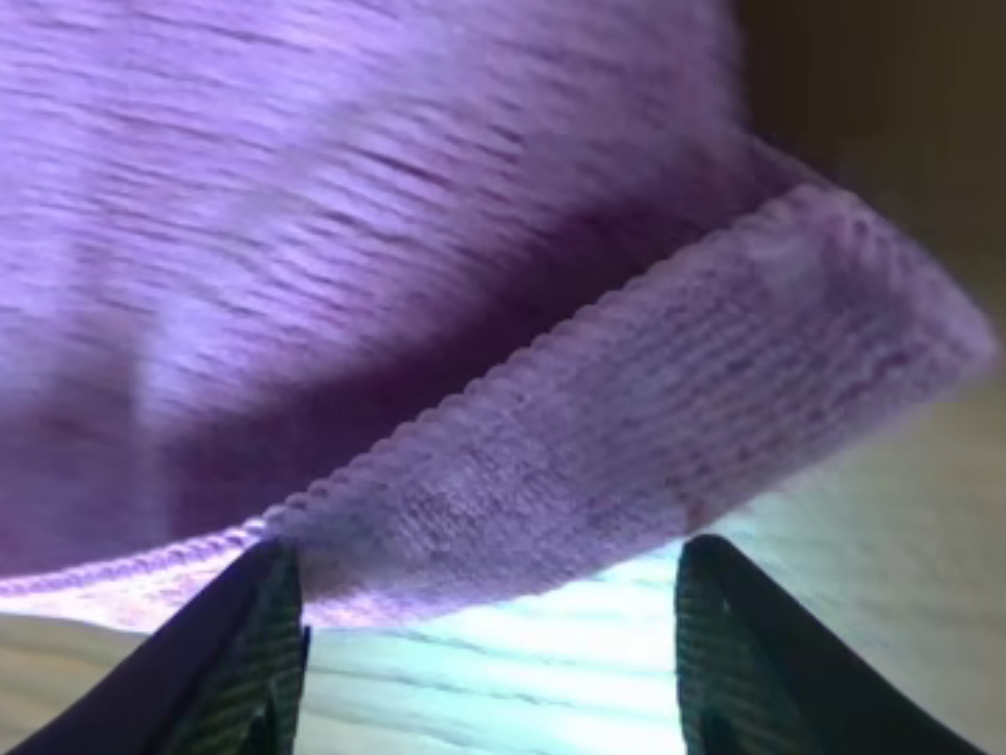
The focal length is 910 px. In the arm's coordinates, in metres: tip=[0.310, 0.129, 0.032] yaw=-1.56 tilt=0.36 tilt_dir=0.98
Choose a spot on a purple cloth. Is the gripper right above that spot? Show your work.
Purple cloth: pixel (197, 211)
Going straight down, the gripper lands at: (551, 470)
Gap right in the picture ≈ -0.063 m
Gap up in the picture ≈ 0.032 m
Picture right, in the arm's axes = (cos(yaw), sin(yaw)) = (cos(-1.56), sin(-1.56)) = (0.011, -1.000)
Picture up, in the arm's axes = (-sin(yaw), cos(yaw)) = (1.000, 0.011)
Move = gap right * picture right + gap up * picture up = -0.063 * (0.011, -1.000) + 0.032 * (1.000, 0.011) = (0.031, 0.063) m
New position = tip + move = (0.310, 0.129) + (0.031, 0.063) = (0.341, 0.192) m
Length of the move = sqrt(0.031^2 + 0.063^2) = 0.070 m
Lined up (within 0.02 m)? 0.070 >= 0.02, so no
